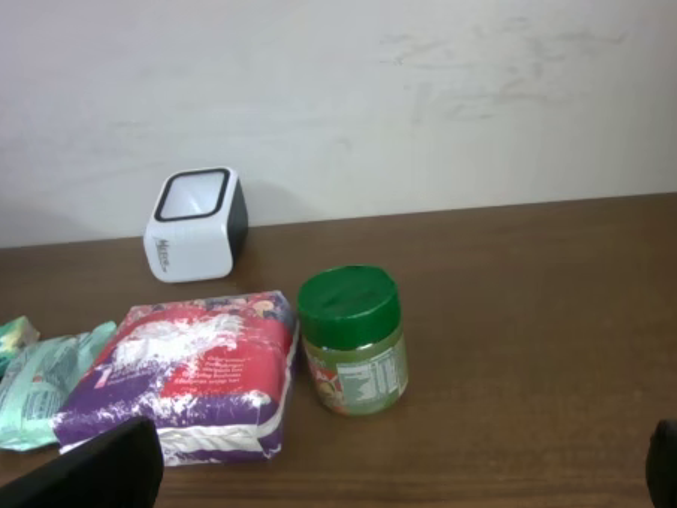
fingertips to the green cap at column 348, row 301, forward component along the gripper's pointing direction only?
19.6 cm.
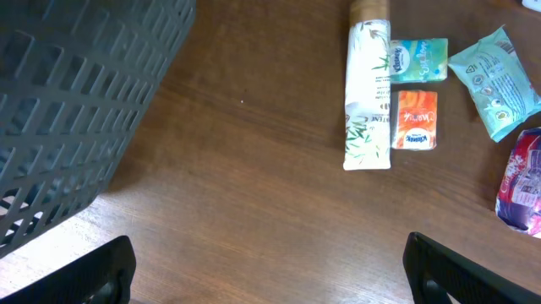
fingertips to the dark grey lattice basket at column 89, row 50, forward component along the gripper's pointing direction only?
14.1 cm.
